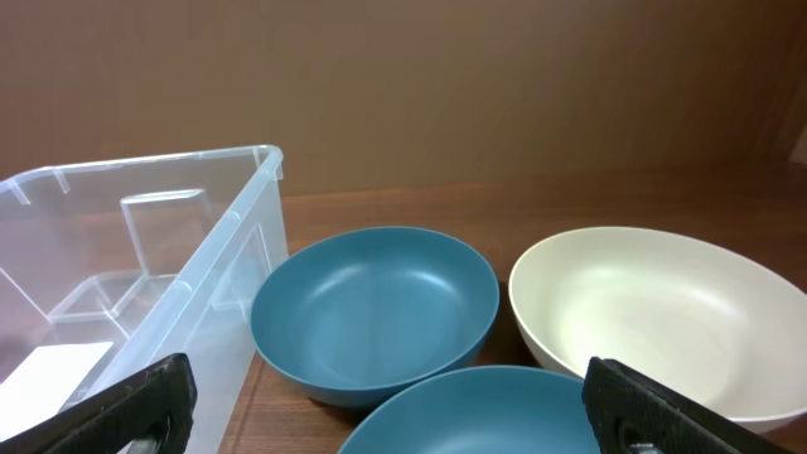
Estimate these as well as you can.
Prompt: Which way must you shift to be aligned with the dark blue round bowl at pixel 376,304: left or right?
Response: Left.

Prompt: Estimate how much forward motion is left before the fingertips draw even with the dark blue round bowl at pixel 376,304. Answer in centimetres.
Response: About 24.7 cm.

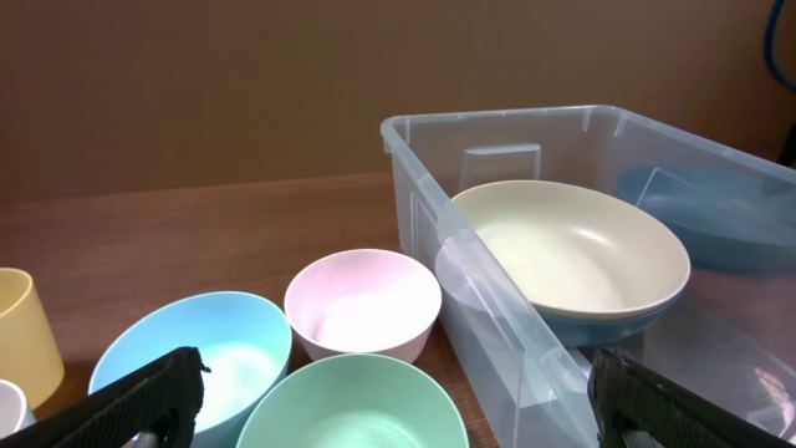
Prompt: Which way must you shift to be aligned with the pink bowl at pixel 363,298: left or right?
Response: Left.

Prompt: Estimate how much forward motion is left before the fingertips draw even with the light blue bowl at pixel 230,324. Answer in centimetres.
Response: About 17.7 cm.

